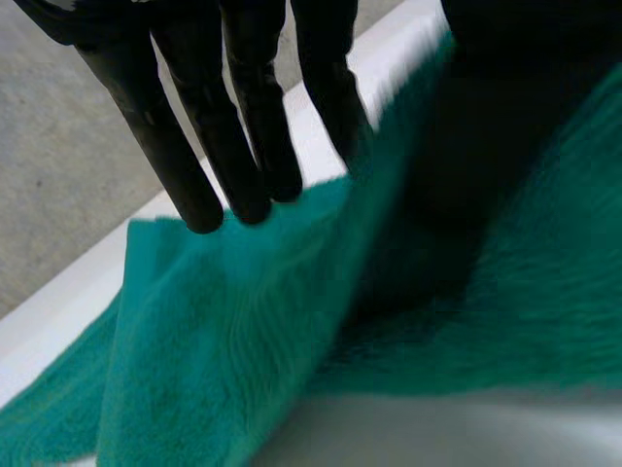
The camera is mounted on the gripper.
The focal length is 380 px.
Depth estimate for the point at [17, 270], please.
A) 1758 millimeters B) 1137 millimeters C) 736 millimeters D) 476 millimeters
D)
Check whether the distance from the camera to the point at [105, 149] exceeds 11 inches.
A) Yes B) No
A)
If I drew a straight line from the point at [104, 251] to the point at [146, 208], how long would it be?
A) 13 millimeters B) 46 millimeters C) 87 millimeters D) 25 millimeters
C)
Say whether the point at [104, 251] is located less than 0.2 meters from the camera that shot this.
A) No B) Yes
A)
